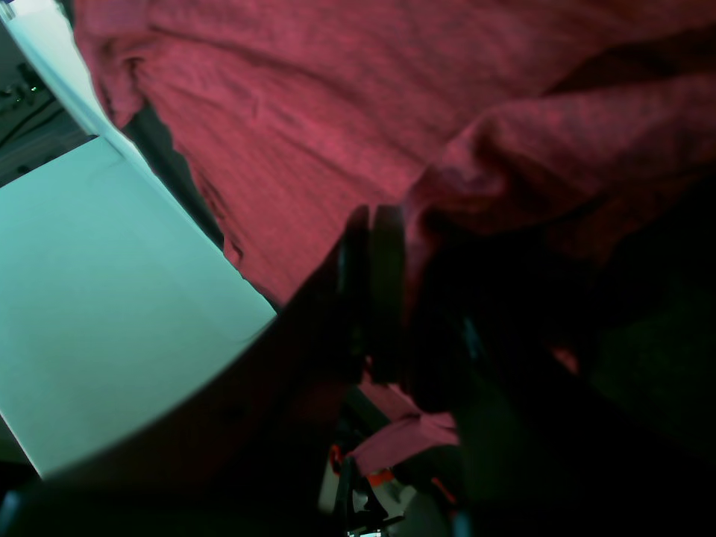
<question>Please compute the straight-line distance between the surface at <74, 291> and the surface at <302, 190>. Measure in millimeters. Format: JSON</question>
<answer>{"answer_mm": 811}</answer>
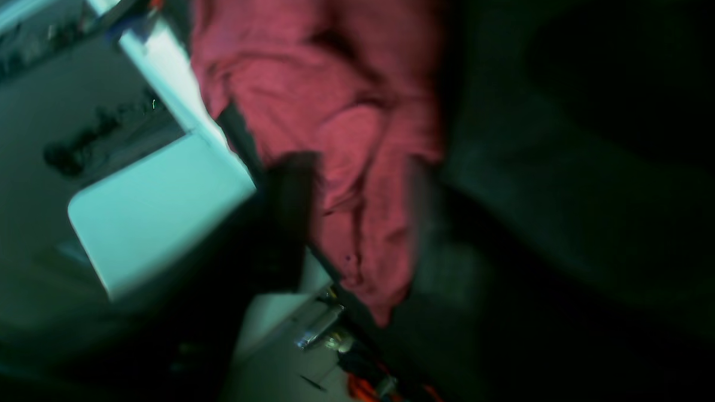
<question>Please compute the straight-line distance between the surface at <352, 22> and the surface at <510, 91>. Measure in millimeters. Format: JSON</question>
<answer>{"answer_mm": 92}</answer>
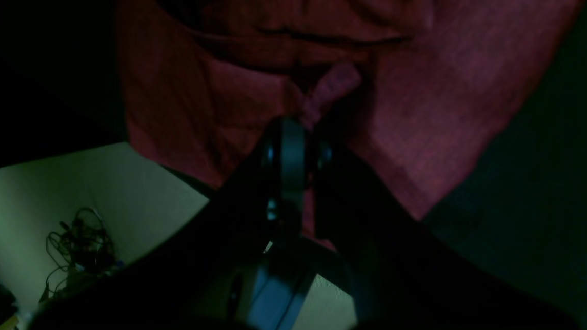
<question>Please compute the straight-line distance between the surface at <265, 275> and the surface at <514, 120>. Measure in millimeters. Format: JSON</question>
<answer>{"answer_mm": 241}</answer>
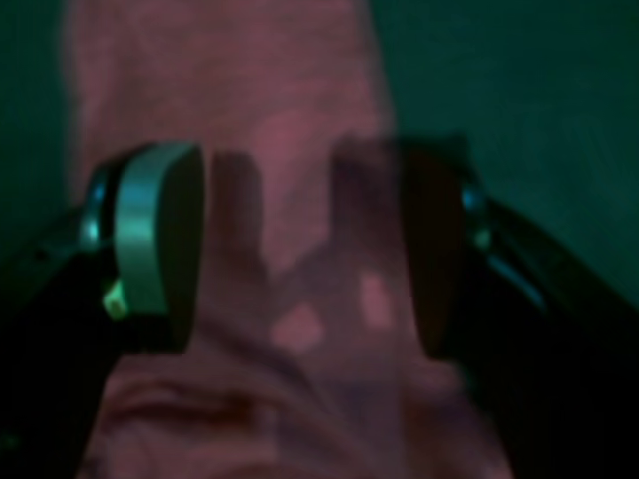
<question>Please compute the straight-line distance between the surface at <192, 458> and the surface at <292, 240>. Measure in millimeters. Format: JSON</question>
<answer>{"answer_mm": 76}</answer>
